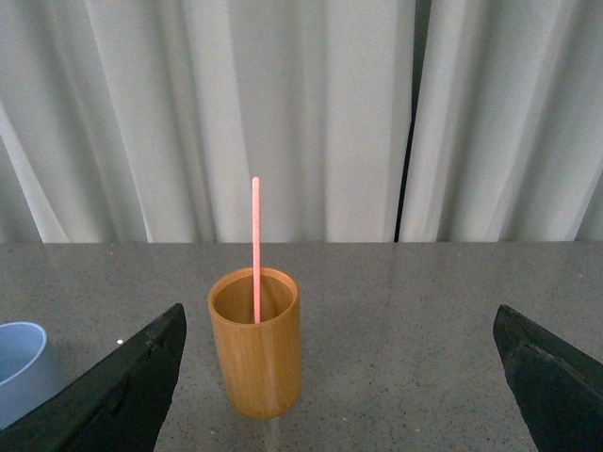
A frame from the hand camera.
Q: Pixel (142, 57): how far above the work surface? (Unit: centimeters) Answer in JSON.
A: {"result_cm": 29.9}
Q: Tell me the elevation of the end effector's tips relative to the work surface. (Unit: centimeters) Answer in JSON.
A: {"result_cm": 27.3}
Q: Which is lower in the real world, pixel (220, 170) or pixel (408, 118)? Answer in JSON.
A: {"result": "pixel (220, 170)"}
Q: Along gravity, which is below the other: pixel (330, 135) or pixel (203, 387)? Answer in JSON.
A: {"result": "pixel (203, 387)"}
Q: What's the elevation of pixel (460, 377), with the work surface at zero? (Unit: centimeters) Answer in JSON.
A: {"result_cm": 0.0}
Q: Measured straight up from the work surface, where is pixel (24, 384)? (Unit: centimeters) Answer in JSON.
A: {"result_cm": 9.0}
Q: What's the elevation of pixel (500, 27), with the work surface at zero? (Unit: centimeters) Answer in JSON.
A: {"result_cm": 32.8}
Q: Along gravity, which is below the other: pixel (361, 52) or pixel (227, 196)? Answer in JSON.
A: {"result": "pixel (227, 196)"}
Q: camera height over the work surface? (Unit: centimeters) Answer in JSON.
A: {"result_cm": 34.2}
